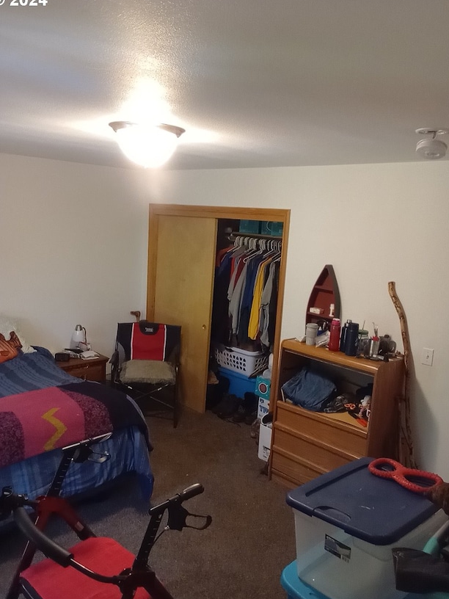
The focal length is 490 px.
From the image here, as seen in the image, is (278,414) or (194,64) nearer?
(194,64)

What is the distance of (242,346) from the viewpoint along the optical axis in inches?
184

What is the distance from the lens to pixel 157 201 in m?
4.93

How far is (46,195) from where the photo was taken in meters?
4.36

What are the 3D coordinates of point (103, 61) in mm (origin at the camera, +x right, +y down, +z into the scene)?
(-348, -687, 1411)

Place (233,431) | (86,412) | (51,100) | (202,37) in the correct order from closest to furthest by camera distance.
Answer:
(202,37) → (51,100) → (86,412) → (233,431)

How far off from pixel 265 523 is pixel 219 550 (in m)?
0.39

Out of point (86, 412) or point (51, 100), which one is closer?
point (51, 100)

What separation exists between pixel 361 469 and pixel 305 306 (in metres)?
2.20

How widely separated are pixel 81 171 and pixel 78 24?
356 centimetres

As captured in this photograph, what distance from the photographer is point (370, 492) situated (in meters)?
1.43

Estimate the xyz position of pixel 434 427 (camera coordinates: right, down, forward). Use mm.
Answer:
(1326, 808, 3076)

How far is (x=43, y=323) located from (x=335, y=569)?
12.2 ft

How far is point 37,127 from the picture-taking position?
2645 millimetres

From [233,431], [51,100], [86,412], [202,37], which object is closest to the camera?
[202,37]

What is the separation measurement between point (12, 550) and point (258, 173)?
3.05 m

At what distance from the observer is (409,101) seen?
1.60 metres

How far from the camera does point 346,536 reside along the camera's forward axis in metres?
1.36

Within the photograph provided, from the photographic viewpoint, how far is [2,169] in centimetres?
407

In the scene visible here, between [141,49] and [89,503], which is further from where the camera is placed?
[89,503]

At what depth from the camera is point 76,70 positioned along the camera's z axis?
1527 mm

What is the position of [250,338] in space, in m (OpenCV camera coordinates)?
(0.24, 0.36, 4.48)

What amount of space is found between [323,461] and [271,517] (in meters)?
0.50
